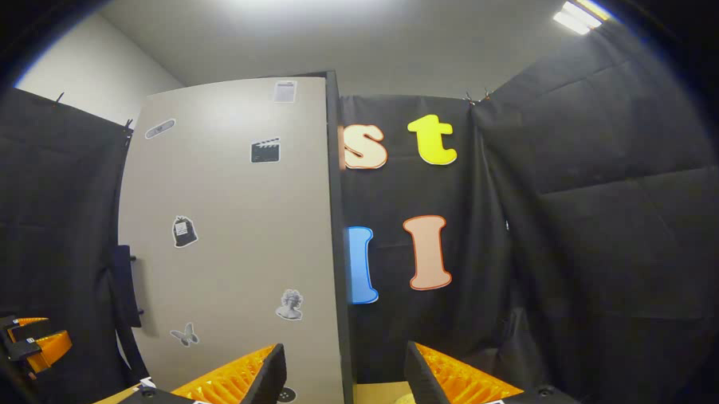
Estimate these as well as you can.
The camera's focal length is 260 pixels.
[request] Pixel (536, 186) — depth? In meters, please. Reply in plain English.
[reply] Pixel (536, 186) sits 0.685 m from the camera.
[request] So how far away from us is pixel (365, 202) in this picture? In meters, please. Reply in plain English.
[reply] Pixel (365, 202) appears at a camera distance of 0.921 m.
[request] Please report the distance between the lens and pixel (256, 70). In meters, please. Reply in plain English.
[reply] The distance from the camera to pixel (256, 70) is 1.878 m.
